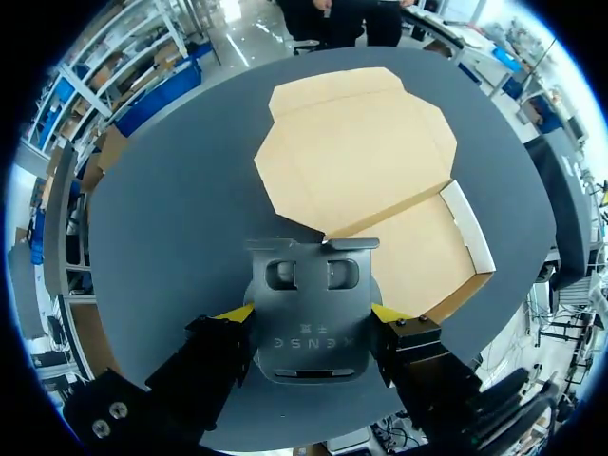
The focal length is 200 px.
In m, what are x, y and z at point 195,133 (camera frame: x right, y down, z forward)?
(-0.221, -0.191, 0.293)

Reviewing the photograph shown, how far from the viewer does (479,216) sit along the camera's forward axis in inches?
9.72

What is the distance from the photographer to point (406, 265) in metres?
0.24

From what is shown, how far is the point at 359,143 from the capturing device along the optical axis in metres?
0.20

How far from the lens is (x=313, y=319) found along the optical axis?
0.319 feet

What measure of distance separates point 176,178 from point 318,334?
0.33m

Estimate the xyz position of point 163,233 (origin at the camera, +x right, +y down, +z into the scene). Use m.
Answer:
(-0.240, -0.003, 0.259)

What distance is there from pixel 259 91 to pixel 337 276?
38.0 centimetres

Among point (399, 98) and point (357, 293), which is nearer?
point (357, 293)

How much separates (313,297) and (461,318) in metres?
0.27

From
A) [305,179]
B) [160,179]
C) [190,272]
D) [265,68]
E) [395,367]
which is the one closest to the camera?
[395,367]

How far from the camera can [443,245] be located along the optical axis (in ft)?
0.79

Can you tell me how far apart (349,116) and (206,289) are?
28.6 cm

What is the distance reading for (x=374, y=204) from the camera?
0.22 m

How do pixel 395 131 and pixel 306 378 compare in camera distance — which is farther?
pixel 395 131

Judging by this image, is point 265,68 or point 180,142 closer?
point 180,142

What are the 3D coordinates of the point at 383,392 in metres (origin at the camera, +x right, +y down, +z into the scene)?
(0.100, 0.223, 0.204)

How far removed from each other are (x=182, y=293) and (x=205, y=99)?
38.7 cm

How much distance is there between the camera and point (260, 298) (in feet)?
0.33

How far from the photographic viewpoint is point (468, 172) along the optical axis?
10.31 inches

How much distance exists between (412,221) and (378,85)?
0.632 feet

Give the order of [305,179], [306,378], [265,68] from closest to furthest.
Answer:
[306,378], [305,179], [265,68]

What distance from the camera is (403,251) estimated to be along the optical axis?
24.4 centimetres
